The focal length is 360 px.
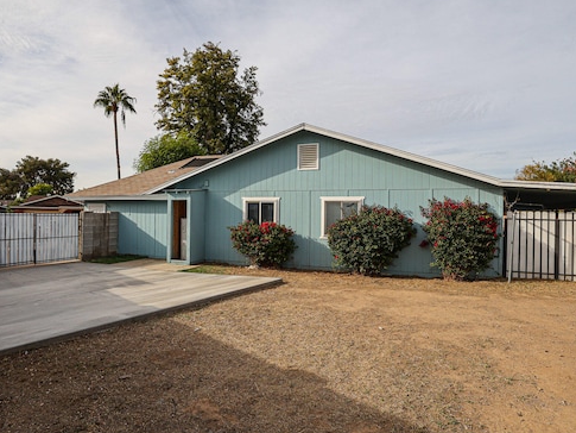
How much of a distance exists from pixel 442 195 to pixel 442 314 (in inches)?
202

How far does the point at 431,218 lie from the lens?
10615 millimetres

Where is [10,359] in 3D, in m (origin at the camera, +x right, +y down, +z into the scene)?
(-3.32, 1.71, 4.39)

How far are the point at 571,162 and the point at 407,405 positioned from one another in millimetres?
29592

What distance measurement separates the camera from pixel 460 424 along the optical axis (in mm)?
2996

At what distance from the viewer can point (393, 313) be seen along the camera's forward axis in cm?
684

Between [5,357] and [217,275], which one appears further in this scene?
[217,275]

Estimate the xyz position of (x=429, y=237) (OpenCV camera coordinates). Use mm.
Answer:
(4144, 604, 10500)

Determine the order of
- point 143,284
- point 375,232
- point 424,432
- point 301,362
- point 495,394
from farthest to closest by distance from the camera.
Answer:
point 375,232 → point 143,284 → point 301,362 → point 495,394 → point 424,432

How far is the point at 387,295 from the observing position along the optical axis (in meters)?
8.53

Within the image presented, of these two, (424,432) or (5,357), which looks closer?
(424,432)

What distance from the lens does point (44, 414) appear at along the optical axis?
3141 mm

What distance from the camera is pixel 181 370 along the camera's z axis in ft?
13.6

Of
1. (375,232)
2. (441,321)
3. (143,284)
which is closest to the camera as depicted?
(441,321)

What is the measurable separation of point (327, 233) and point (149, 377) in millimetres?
8770

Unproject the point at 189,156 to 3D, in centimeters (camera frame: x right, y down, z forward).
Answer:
(-780, -476, 2901)

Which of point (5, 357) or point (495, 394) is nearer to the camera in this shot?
point (495, 394)

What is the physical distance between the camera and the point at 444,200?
1068cm

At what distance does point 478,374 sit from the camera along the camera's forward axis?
4.03 m

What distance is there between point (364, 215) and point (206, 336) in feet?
23.1

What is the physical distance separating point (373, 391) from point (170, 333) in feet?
10.7

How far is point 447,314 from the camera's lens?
6748 millimetres

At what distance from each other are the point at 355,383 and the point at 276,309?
3.40 metres
